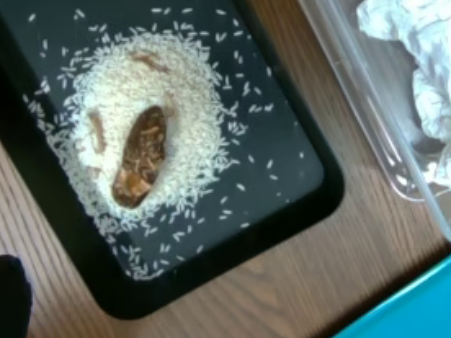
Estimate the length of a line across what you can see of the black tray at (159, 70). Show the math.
Real size ≈ 19.3 cm
Opposite edges: (9, 154), (255, 18)
Size in the image = √((255 - 9)² + (154 - 18)²) = 281 px
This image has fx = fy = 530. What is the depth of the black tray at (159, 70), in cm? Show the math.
Depth = focal length × real size / size in the image = 530 × 19.3 / 281 = 36.4 cm
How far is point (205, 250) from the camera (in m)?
0.390
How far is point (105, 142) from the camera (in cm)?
37.3
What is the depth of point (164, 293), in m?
0.386
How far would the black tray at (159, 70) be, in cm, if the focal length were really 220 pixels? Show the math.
Depth = focal length × real size / size in the image = 220 × 19.3 / 281 = 15.1 cm
